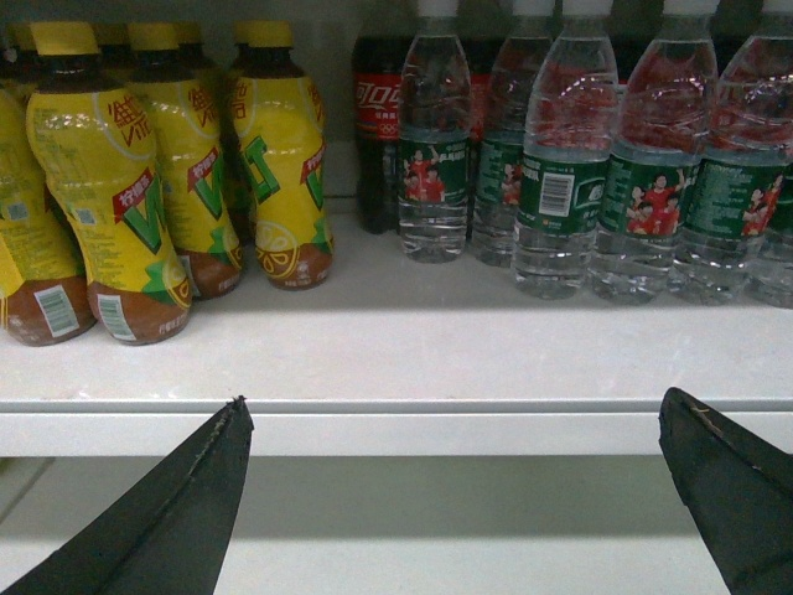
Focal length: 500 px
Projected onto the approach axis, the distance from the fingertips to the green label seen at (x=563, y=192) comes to 11.2 inches.
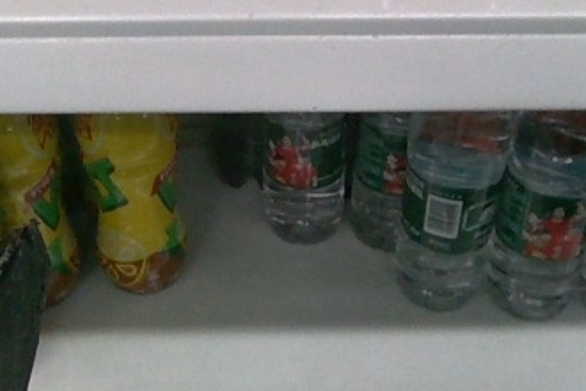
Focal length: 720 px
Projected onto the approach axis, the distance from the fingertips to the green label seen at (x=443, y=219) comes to 11.2 inches.
